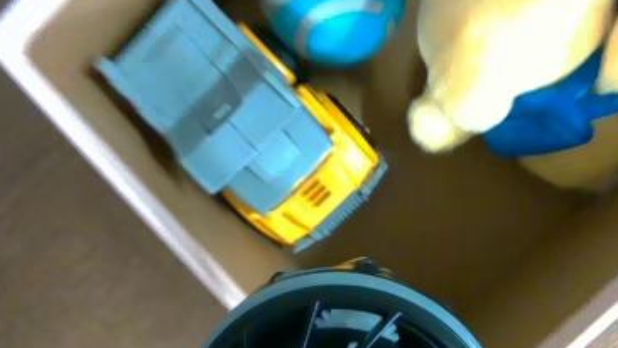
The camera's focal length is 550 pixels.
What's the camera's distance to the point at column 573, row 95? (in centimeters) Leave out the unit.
17.1
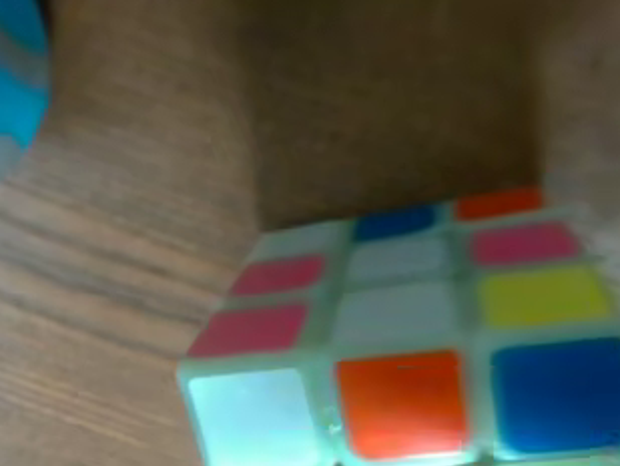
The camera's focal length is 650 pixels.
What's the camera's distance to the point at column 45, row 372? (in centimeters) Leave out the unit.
15.7
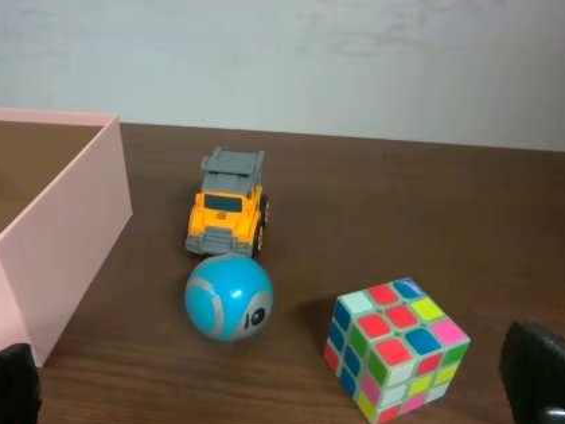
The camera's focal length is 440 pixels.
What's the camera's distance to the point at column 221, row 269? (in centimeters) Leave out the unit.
28.1
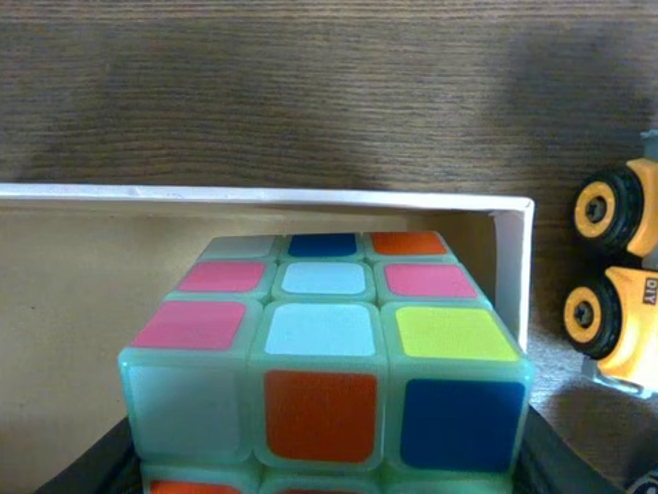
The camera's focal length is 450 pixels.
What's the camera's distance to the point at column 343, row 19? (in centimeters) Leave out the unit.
19.1
